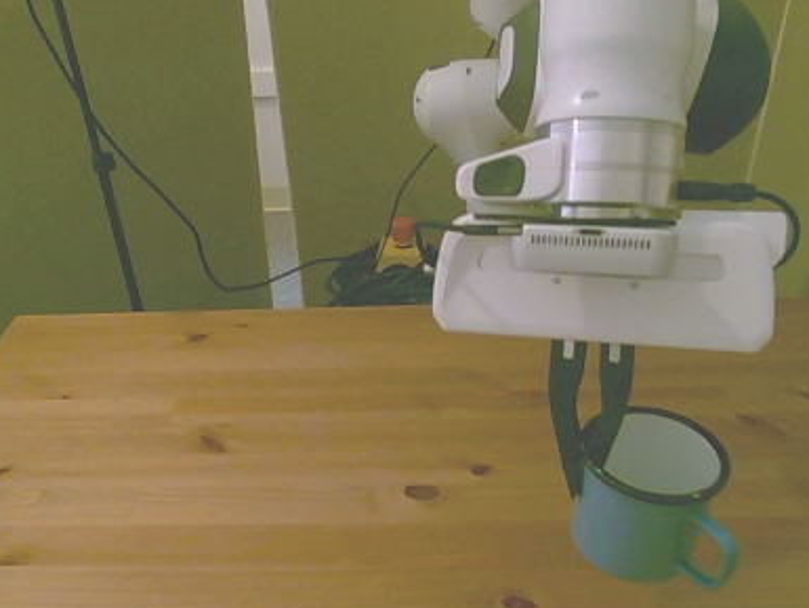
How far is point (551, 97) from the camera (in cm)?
47.7
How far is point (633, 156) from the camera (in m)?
0.453
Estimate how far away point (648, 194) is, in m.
0.458
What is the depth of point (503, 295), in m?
0.507
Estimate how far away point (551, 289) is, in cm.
49.7
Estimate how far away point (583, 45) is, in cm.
45.4
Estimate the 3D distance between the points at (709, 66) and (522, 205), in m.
0.167
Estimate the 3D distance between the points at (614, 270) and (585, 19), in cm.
13.9
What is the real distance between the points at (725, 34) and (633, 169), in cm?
15.4
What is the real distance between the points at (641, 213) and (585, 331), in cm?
7.5
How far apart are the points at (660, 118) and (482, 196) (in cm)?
10.6
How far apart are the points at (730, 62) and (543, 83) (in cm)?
13.4
